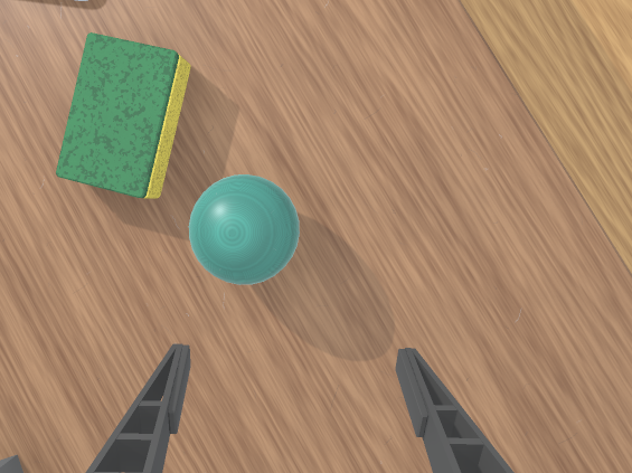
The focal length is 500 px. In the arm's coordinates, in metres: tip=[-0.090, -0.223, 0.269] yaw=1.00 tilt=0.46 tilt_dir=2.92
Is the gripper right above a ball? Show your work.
Ball: pixel (244, 229)
Going straight down, the gripper lands at: (322, 275)
Gap right in the image ≈ -0.039 m
Gap up in the image ≈ 0.032 m
Image right, in the arm's axes = (cos(yaw), sin(yaw)) = (cos(1.00), sin(1.00)) = (0.540, 0.841)
Image up, in the arm's axes = (-sin(yaw), cos(yaw)) = (-0.841, 0.540)
Move = gap right * image right + gap up * image up = -0.039 * (0.540, 0.841) + 0.032 * (-0.841, 0.540) = (-0.048, -0.016) m
Goal = tip + move = (-0.090, -0.223) + (-0.048, -0.016) = (-0.138, -0.239) m
Distance to move = sqrt((-0.048)^2 + (-0.016)^2) = 0.051 m
Lined up (within 0.02 m)? 0.051 >= 0.02, so no
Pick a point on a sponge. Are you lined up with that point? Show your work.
Sponge: pixel (123, 116)
Going straight down, the gripper lands at: (322, 275)
Gap right in the image ≈ -0.126 m
Gap up in the image ≈ 0.098 m
Image right, in the arm's axes = (cos(yaw), sin(yaw)) = (cos(1.00), sin(1.00)) = (0.540, 0.841)
Image up, in the arm's axes = (-sin(yaw), cos(yaw)) = (-0.841, 0.540)
Move = gap right * image right + gap up * image up = -0.126 * (0.540, 0.841) + 0.098 * (-0.841, 0.540) = (-0.150, -0.053) m
Goal = tip + move = (-0.090, -0.223) + (-0.150, -0.053) = (-0.240, -0.276) m
Distance to move = sqrt((-0.150)^2 + (-0.053)^2) = 0.159 m
Lined up (within 0.02 m)? 0.159 >= 0.02, so no
